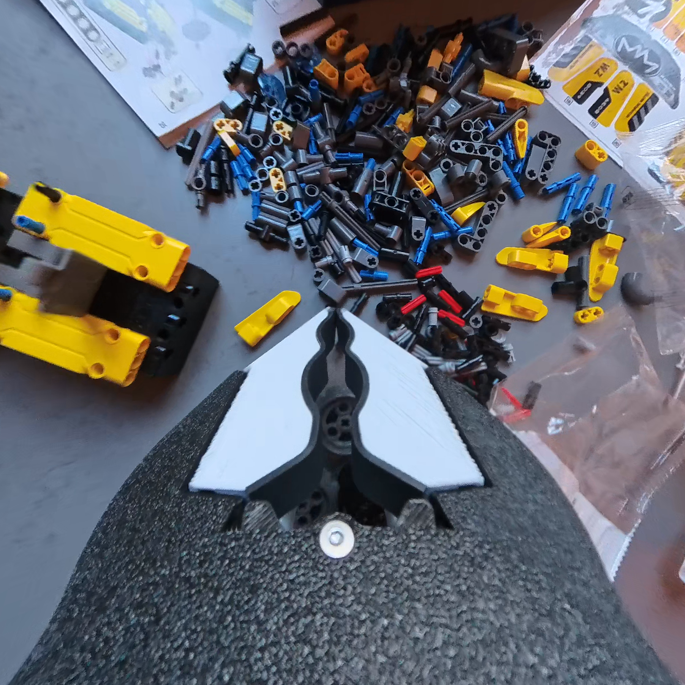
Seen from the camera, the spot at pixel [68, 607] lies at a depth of 46 mm.
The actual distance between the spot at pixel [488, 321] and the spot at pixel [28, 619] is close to 283 mm.
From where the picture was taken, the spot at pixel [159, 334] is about 144 mm away.
